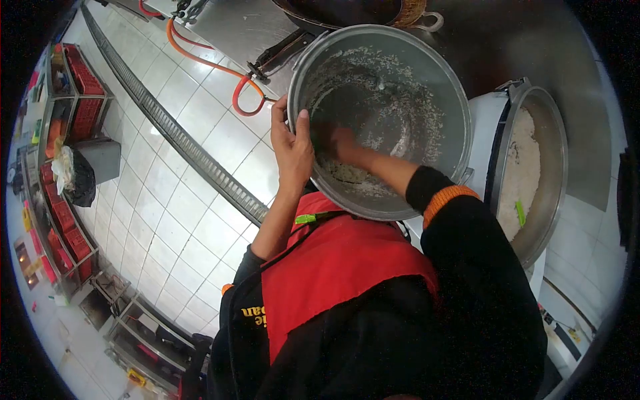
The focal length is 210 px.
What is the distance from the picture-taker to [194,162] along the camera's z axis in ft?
4.050

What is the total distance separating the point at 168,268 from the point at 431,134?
6.755 ft

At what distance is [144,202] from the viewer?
1.221 m

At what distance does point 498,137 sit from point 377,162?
24.0 cm

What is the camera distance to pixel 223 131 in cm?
113.3

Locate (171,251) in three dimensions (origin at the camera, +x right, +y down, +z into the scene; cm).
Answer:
(-124.8, 43.5, 134.6)

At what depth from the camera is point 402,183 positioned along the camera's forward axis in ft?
0.979

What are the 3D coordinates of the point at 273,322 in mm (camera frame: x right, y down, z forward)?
(-48, 125, 178)

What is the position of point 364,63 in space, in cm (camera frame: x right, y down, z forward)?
(10.5, -32.6, 40.0)

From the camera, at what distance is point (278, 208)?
29.7 centimetres

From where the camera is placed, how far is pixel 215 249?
1.342 metres

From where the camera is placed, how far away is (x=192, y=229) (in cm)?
131.9

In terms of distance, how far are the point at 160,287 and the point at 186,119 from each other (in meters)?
1.629

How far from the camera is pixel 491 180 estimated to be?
263 mm

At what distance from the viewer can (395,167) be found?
1.045 feet

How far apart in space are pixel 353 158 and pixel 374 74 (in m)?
0.290
